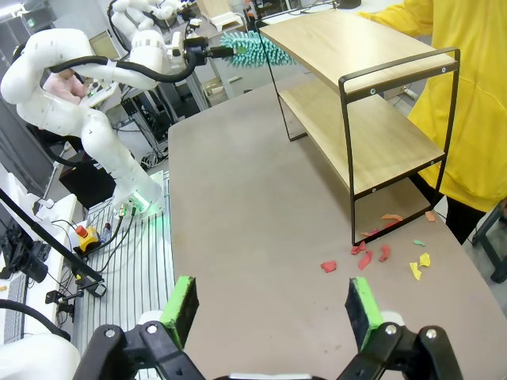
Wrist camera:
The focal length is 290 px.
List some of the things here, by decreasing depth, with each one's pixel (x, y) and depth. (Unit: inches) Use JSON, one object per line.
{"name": "red emergency stop button", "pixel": [81, 231], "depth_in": 37.6}
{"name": "red paper scrap", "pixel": [329, 267], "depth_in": 21.3}
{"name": "red paper scrap", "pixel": [355, 250], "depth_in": 21.2}
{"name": "red paper scrap", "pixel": [367, 259], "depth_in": 20.6}
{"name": "red paper scrap", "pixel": [386, 250], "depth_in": 20.4}
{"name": "yellow paper scrap", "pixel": [425, 258], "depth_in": 18.7}
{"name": "yellow paper scrap", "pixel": [417, 273], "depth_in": 18.3}
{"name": "wooden two-tier shelf", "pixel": [352, 59], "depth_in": 14.1}

